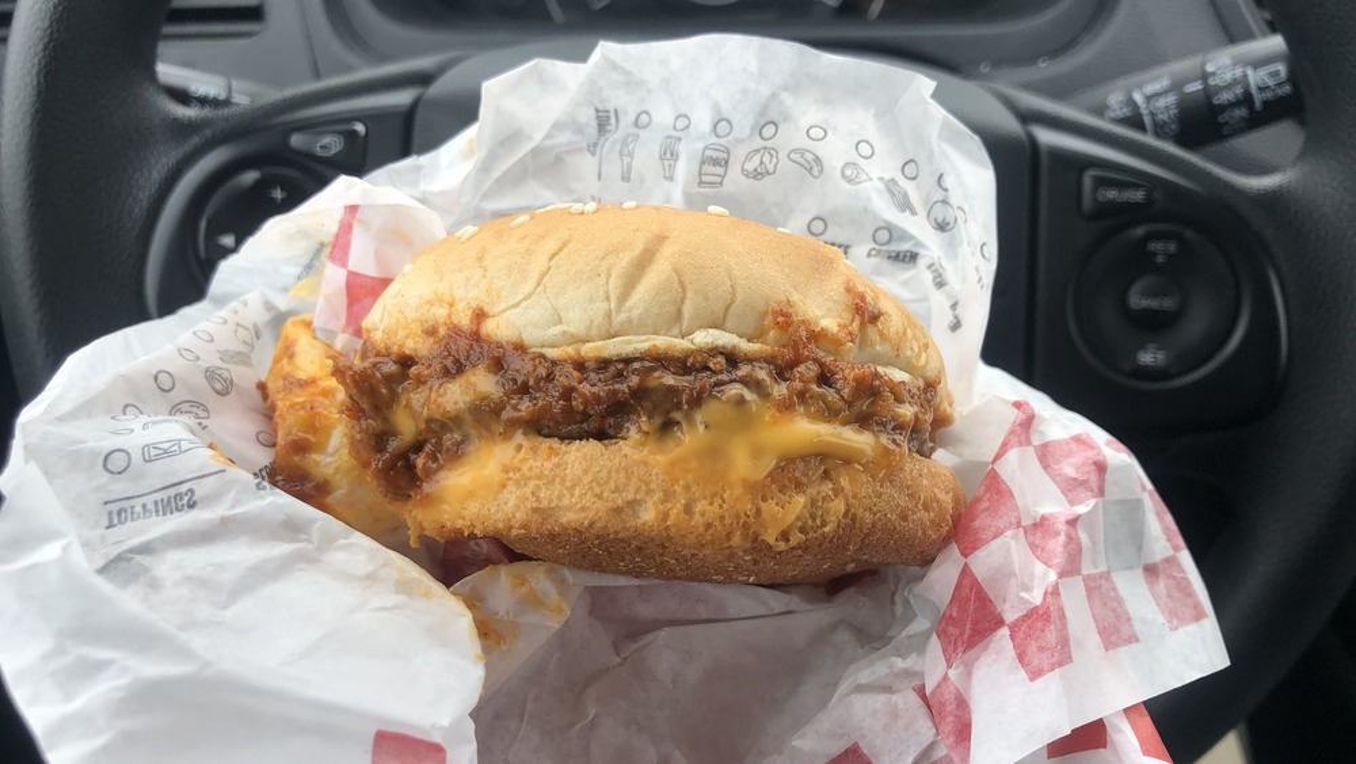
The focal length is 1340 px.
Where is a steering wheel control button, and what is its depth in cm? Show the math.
Pixel: (1154, 303)
Endpoints: (1074, 333), (1233, 273)
Size in pixels = sqrt((1233 - 1074)^2 + (333 - 273)^2) = 170 px
Physical size ≈ 4.3 cm
Depth = focal length * physical size / size in pixels = 1340 * 4.3 / 170 = 33.9 cm
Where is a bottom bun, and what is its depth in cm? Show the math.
Pixel: (701, 516)
Endpoints: (404, 508), (953, 524)
Size in pixels = sqrt((953 - 404)^2 + (524 - 508)^2) = 549 px
Physical size ≈ 9.7 cm
Depth = focal length * physical size / size in pixels = 1340 * 9.7 / 549 = 23.7 cm
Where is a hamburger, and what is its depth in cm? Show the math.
Pixel: (628, 403)
Endpoints: (270, 382), (948, 419)
Size in pixels = sqrt((948 - 270)^2 + (419 - 382)^2) = 679 px
Physical size ≈ 12.2 cm
Depth = focal length * physical size / size in pixels = 1340 * 12.2 / 679 = 24.1 cm
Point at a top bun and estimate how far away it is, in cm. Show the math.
Pixel: (644, 289)
Endpoints: (400, 277), (925, 330)
Size in pixels = sqrt((925 - 400)^2 + (330 - 277)^2) = 528 px
Physical size ≈ 9.7 cm
Depth = focal length * physical size / size in pixels = 1340 * 9.7 / 528 = 24.6 cm
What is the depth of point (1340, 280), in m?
0.32
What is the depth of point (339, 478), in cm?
27.0
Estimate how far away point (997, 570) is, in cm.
26.2
